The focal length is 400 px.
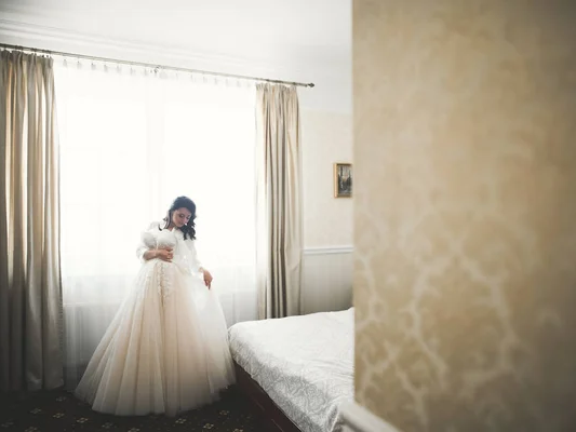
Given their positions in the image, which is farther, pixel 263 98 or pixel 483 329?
pixel 263 98

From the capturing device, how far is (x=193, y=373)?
3072mm

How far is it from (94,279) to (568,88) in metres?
3.82

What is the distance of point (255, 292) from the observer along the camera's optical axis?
4255mm

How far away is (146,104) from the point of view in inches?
151

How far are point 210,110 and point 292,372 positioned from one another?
2.76 metres

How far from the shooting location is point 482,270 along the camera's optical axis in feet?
2.10

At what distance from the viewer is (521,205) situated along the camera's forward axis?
583 mm

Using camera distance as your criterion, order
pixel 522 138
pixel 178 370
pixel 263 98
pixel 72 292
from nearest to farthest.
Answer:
pixel 522 138, pixel 178 370, pixel 72 292, pixel 263 98

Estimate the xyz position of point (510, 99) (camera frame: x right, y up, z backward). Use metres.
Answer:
(0.33, 0.17, -0.60)

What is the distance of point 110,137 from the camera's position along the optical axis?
3696mm

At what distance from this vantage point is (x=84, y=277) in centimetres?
361

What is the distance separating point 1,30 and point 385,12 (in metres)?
3.68

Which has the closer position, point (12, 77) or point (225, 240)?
point (12, 77)

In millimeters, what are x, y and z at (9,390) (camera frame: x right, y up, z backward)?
(-2184, -1369, -3241)

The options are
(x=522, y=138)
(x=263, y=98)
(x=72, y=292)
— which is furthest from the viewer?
(x=263, y=98)

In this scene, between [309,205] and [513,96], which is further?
[309,205]

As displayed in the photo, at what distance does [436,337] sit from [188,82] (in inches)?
151

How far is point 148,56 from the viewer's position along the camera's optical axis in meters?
3.84

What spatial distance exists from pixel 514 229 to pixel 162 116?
3737mm

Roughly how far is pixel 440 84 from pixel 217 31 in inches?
132

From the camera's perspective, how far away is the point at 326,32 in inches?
146

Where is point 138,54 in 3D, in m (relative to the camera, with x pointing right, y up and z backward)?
(-1.38, 1.50, -3.80)
